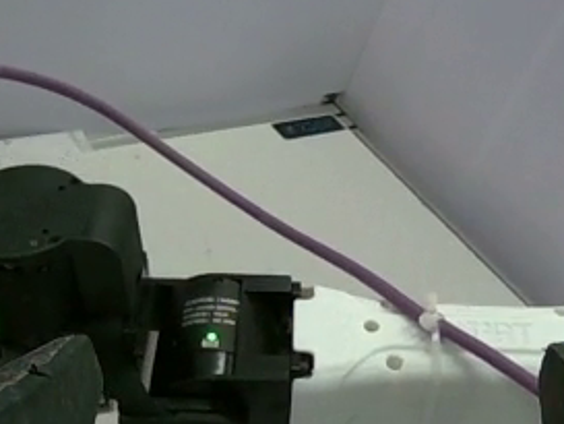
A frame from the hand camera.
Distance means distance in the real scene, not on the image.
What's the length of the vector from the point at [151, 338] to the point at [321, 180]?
0.658 metres

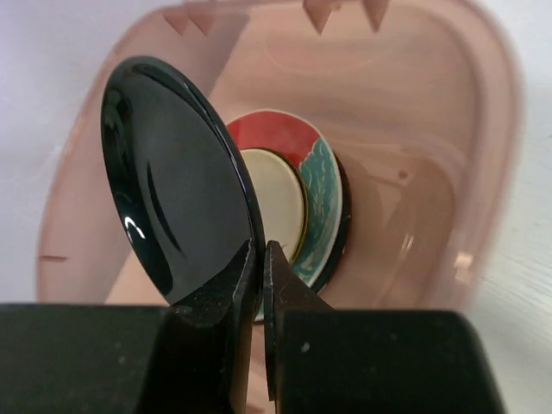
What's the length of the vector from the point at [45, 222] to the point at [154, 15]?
0.241 metres

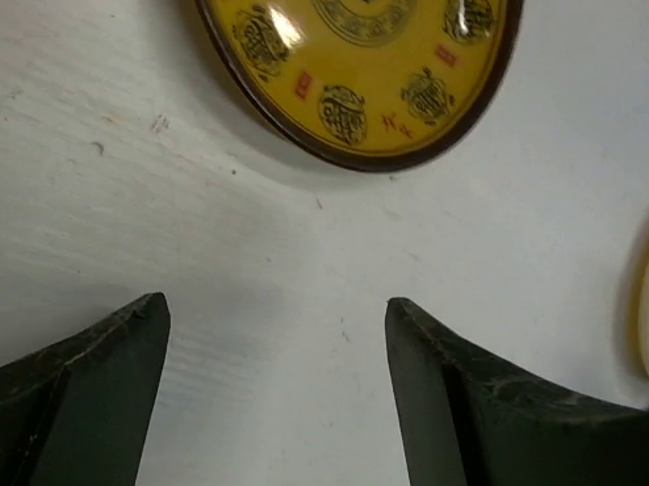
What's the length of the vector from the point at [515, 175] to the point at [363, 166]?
0.119 metres

